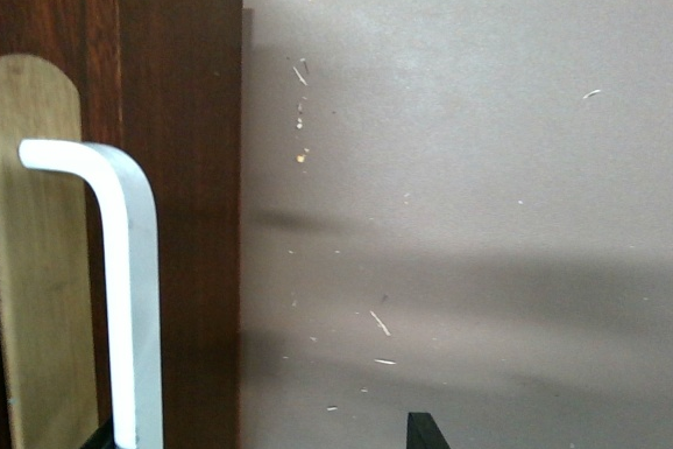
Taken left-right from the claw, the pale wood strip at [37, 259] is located 6.9 centimeters left.
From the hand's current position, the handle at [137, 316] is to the left.
